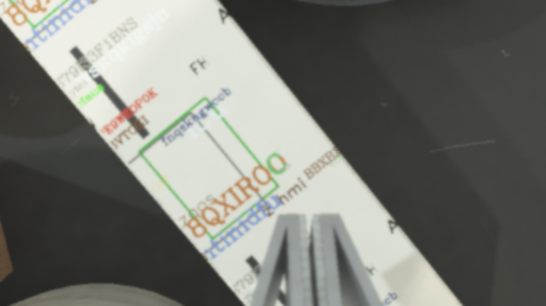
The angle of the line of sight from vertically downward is 8 degrees.
